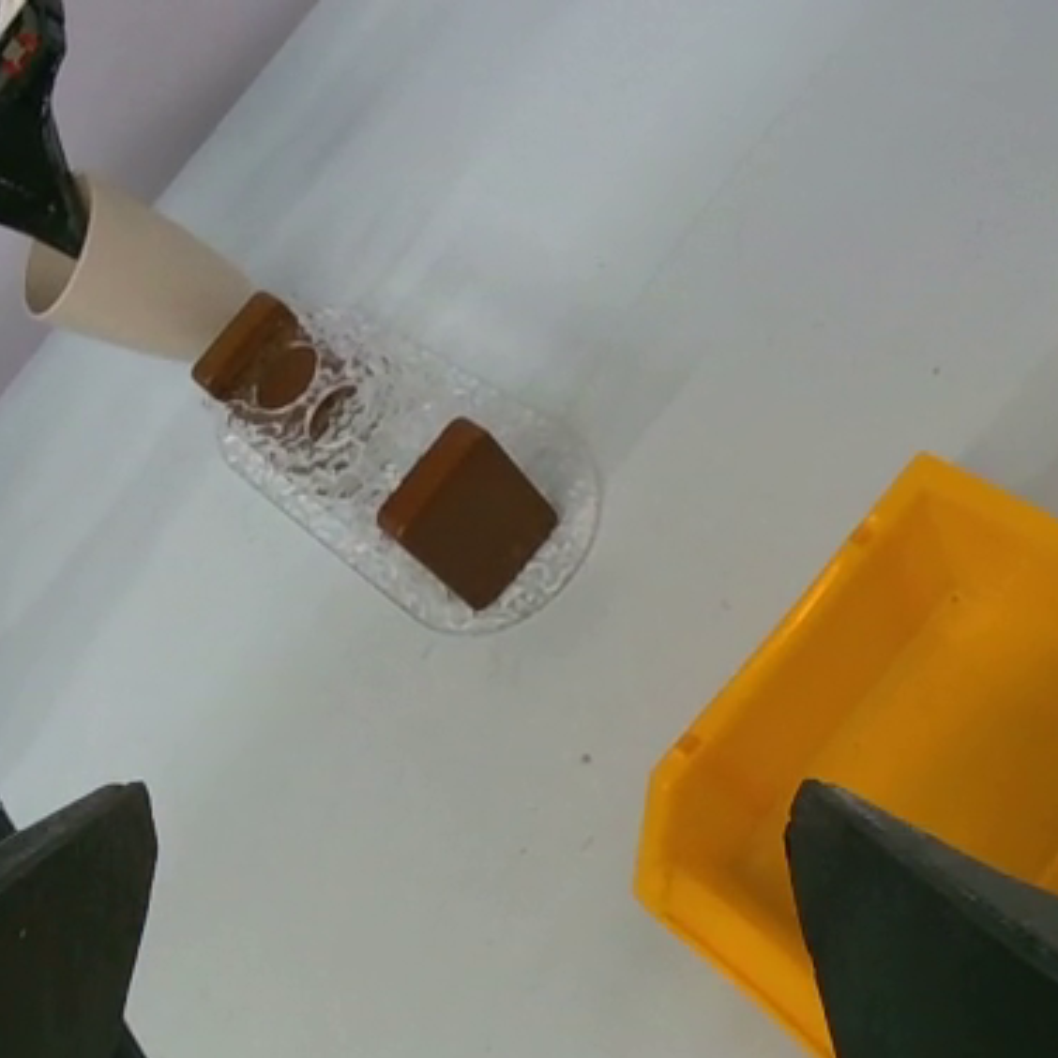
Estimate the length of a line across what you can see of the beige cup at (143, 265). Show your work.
Real size ≈ 7.0 cm
Edge pixels: (99, 337), (171, 223)
Apparent size = sqrt((171 - 99)^2 + (337 - 223)^2) = 135 px
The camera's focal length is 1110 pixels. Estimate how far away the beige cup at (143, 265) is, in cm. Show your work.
Distance = focal length * real size / apparent size = 1110 * 7.0 / 135 = 57.6 cm
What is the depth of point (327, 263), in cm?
68.0
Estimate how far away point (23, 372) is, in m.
0.815
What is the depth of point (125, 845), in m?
0.136
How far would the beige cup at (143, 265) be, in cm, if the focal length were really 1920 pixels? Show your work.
Distance = focal length * real size / apparent size = 1920 * 7.0 / 135 = 99.6 cm
